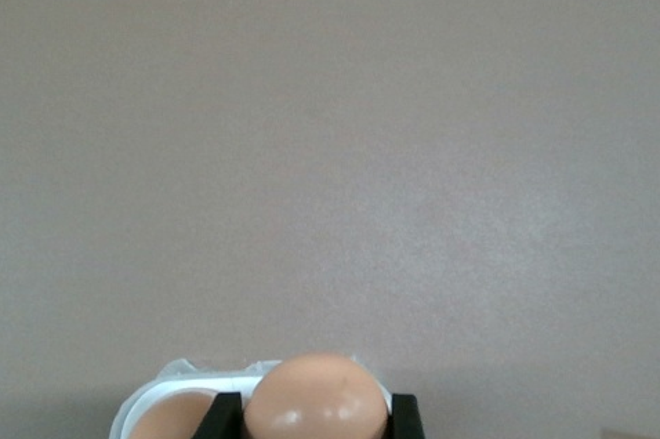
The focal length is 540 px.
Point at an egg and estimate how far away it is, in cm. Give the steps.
Position in the image: (315, 414)
Edge pixels: (243, 436), (385, 436)
Span in pixels = 385 − 243 = 142 px
Physical span ≈ 3.7 cm
Distance from the camera = focal length × physical span ÷ span in pixels = 540 × 3.7 ÷ 142 = 14.1 cm
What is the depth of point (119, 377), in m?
0.22
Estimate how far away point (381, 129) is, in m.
0.24
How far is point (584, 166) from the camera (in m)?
0.24
